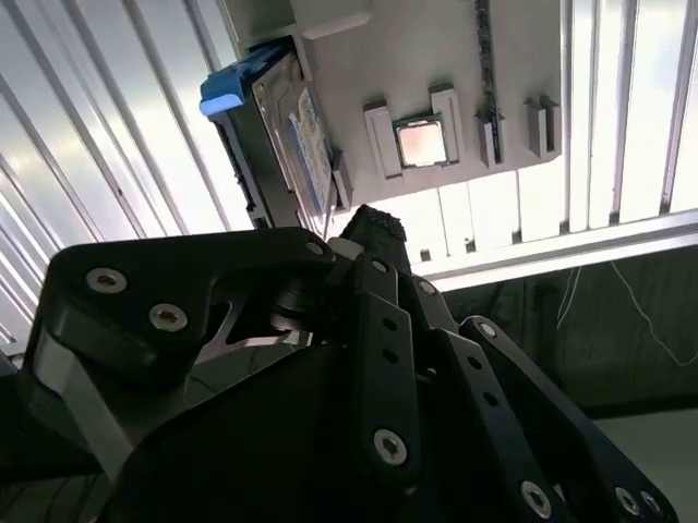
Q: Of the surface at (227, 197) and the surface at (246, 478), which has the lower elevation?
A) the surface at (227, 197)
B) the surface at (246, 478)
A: A) the surface at (227, 197)
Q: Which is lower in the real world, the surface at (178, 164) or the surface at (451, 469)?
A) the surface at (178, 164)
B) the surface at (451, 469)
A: A) the surface at (178, 164)
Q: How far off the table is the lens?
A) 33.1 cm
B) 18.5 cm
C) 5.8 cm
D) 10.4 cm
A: A) 33.1 cm
